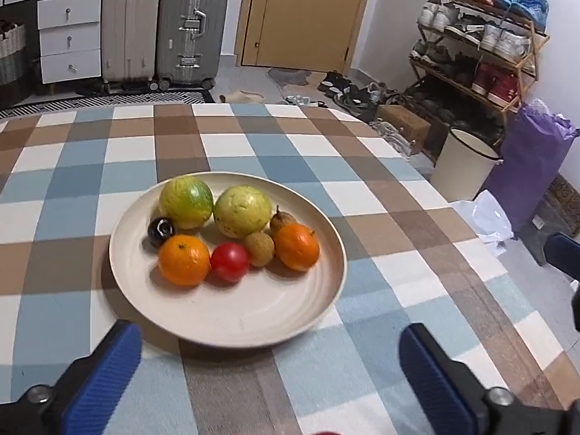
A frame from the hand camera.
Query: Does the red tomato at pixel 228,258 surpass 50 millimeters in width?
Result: No
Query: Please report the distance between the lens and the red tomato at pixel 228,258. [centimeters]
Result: 26.9 centimeters
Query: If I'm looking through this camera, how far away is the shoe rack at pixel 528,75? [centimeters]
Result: 114.1 centimeters
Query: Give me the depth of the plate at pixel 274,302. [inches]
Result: 10.9 inches
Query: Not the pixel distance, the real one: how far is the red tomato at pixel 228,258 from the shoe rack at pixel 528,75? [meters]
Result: 1.710 meters
